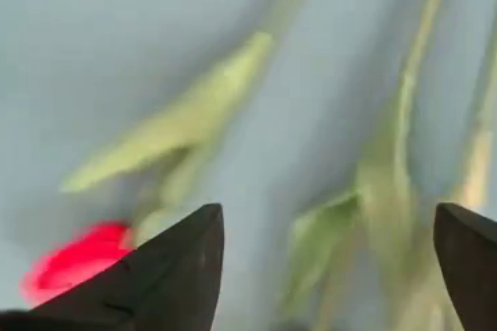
Question: Splitting the photo down the middle, which half would be safe to throw away if the red flower seen at [91, 254] is needed, right or left?
A: left
B: right
Answer: B

Question: Does the leaf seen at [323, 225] sit sideways between the red flower seen at [91, 254] and the image's right edge?
A: yes
B: no
Answer: A

